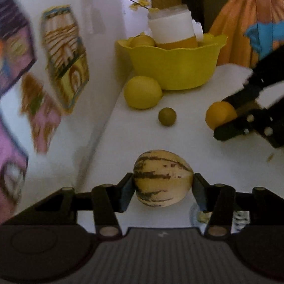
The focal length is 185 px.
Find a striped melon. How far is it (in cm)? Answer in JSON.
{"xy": [163, 179], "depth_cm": 13.9}
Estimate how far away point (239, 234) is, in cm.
5.3
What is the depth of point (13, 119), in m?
0.09
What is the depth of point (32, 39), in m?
0.10
